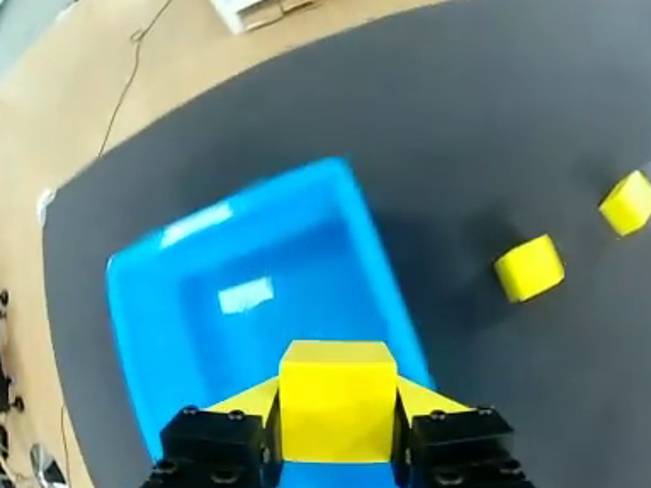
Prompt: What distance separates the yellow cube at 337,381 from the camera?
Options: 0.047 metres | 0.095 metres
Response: 0.095 metres

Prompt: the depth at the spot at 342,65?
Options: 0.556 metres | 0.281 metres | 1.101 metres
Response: 0.281 metres

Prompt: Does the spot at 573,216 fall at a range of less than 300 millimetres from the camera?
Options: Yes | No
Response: Yes

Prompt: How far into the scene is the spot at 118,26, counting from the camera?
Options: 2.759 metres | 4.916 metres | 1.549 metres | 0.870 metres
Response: 1.549 metres

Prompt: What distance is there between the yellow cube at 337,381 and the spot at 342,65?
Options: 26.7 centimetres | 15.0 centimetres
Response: 26.7 centimetres

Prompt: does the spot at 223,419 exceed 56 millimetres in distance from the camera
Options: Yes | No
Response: Yes

